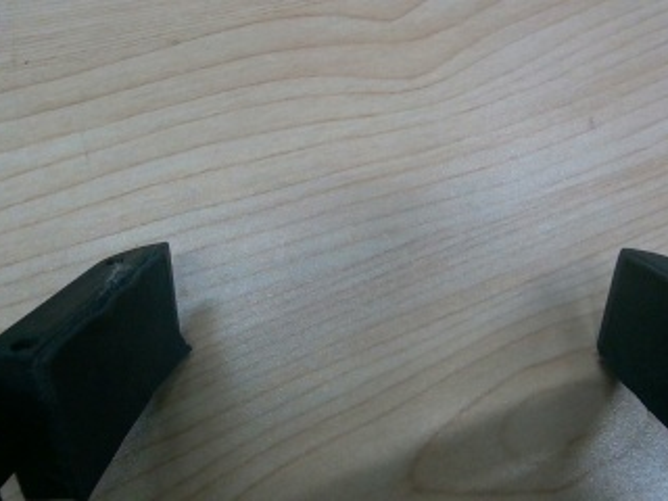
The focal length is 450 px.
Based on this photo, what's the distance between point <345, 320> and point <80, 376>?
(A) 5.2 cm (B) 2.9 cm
A
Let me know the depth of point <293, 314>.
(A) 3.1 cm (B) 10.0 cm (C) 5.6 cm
B
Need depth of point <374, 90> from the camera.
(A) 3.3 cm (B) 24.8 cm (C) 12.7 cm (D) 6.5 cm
C
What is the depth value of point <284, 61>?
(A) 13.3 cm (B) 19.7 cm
A
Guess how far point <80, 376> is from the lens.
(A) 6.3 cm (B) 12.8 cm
A
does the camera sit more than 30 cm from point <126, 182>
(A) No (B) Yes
A
